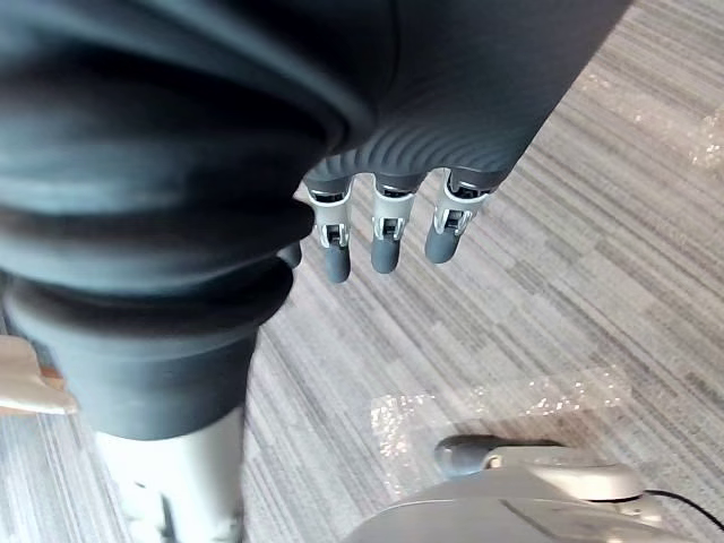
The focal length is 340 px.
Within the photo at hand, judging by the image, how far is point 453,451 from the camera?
54.1 cm

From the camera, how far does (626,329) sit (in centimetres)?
52.9

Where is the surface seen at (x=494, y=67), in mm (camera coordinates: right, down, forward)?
(27, -42, 65)

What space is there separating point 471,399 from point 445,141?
21.75 inches

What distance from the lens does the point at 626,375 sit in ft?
1.69

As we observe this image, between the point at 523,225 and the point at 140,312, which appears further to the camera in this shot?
the point at 523,225

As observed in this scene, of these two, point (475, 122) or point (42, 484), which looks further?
point (42, 484)

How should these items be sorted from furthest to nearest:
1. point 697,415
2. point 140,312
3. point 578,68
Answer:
point 697,415 > point 578,68 > point 140,312

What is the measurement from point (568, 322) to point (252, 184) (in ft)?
2.04

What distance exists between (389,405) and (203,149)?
0.61 meters

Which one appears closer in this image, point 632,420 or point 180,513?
point 180,513

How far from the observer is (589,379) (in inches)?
20.66

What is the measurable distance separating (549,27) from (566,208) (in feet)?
2.13

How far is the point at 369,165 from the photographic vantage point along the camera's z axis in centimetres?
9.6

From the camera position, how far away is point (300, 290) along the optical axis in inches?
28.60

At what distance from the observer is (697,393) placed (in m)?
0.49

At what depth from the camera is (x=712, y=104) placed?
0.59m

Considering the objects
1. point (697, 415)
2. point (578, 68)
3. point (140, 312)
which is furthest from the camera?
point (697, 415)

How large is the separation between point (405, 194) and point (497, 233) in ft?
1.76

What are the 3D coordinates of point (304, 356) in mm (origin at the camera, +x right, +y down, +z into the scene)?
(-97, 139, 676)

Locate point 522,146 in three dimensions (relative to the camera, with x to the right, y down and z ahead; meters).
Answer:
(0.049, -0.041, 0.099)

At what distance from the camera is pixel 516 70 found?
2.65 inches

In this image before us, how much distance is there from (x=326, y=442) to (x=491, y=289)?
0.40 meters
